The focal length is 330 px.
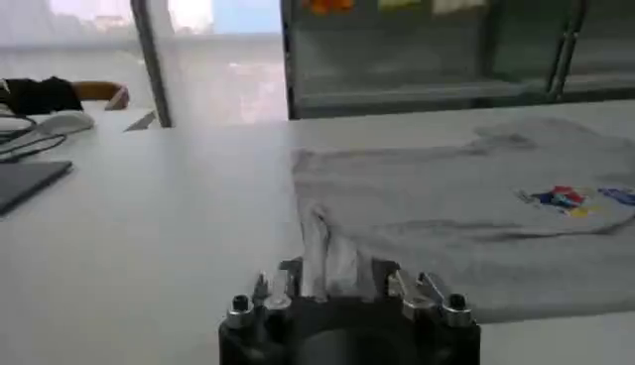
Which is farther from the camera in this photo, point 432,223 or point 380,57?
point 380,57

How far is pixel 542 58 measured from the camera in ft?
3.95

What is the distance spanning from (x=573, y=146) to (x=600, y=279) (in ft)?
1.10

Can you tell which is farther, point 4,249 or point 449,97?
point 449,97

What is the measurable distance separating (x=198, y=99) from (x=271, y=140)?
1.37m

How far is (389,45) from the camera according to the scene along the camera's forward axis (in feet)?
4.98

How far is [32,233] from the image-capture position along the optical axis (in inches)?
13.62

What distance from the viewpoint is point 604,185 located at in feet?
1.25

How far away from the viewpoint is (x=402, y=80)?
55.07 inches

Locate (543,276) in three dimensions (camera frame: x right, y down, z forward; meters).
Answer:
(0.177, 0.071, 0.256)

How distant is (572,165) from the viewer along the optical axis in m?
0.44

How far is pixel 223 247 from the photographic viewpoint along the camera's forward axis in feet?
1.03

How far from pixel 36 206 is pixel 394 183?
0.45 metres

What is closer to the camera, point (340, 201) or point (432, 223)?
point (432, 223)

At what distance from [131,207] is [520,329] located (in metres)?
0.41

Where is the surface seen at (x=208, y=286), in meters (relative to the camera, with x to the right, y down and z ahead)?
(-0.090, 0.082, 0.268)

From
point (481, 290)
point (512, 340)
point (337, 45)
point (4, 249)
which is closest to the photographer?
point (512, 340)

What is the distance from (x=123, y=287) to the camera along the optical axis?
270mm

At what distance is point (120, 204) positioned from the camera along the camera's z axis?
395mm

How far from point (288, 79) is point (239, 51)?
74.7 cm

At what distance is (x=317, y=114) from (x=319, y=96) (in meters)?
0.38

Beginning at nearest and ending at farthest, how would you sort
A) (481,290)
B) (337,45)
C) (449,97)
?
(481,290) < (449,97) < (337,45)

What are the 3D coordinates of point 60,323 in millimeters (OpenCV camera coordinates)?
(-189, 100, 237)
